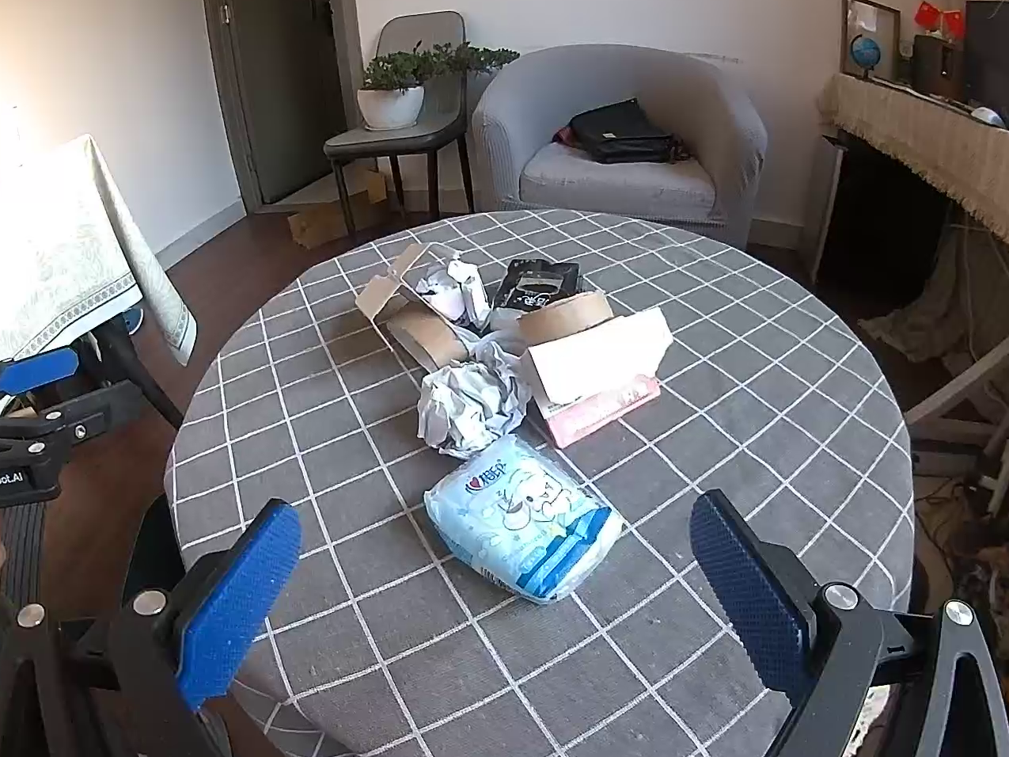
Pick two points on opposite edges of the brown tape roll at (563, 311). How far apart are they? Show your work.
Physical size ≈ 5.4 cm
Edges: (520, 332), (608, 303)
Size in the image = sqrt((608 - 520)^2 + (332 - 303)^2) = 93 px
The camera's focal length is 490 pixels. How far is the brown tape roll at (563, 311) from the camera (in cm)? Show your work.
Distance = focal length * physical size / size in the image = 490 * 5.4 / 93 = 28.5 cm
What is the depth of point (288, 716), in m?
0.17
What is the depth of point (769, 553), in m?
0.08
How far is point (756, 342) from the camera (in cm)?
30.1
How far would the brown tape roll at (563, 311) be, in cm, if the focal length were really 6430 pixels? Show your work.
Distance = focal length * physical size / size in the image = 6430 * 5.4 / 93 = 373.4 cm
